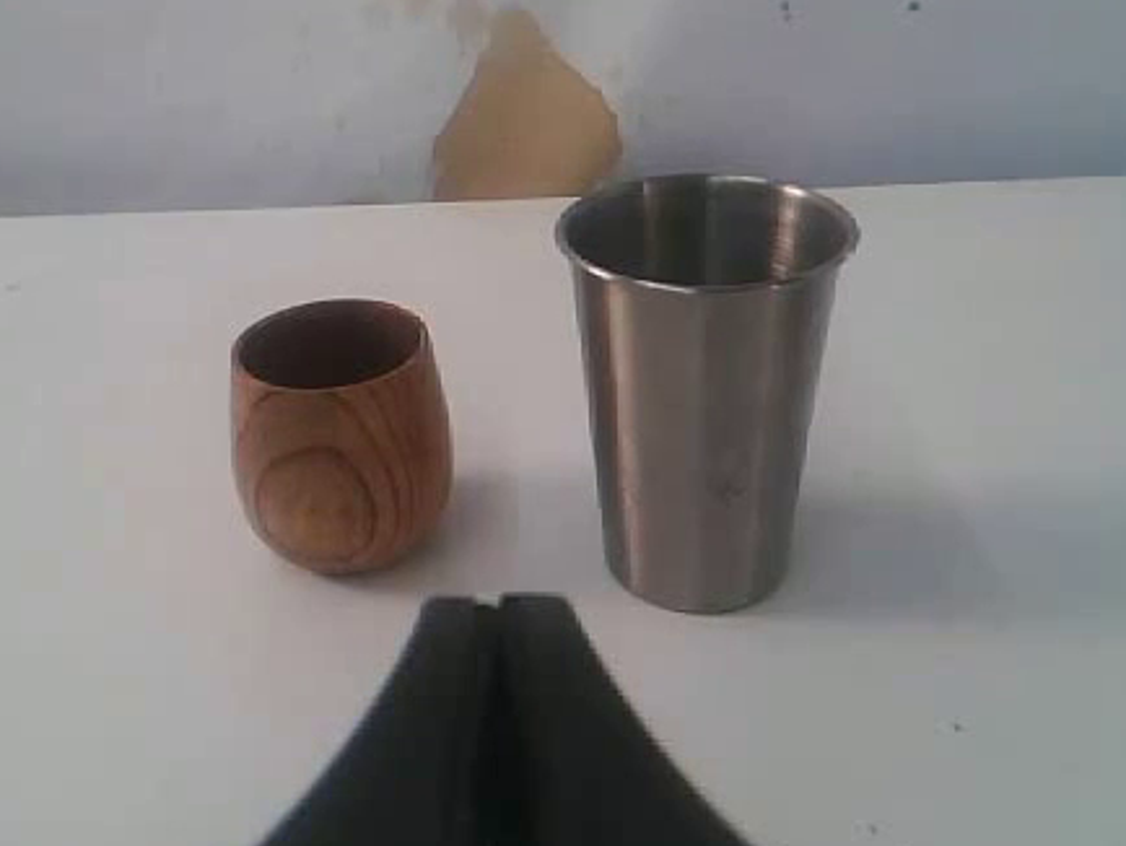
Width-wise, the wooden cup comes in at 7 centimetres.
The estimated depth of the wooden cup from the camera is 39 centimetres.
